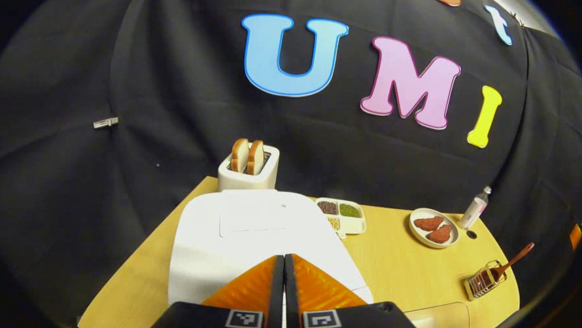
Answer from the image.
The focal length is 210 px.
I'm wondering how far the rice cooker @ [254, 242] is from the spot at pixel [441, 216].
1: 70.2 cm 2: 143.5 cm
1
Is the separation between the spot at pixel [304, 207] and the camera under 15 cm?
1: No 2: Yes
1
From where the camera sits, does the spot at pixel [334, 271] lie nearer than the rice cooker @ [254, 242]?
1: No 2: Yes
2
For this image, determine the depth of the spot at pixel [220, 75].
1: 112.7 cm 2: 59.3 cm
2
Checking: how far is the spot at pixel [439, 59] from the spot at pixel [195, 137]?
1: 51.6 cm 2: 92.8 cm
2
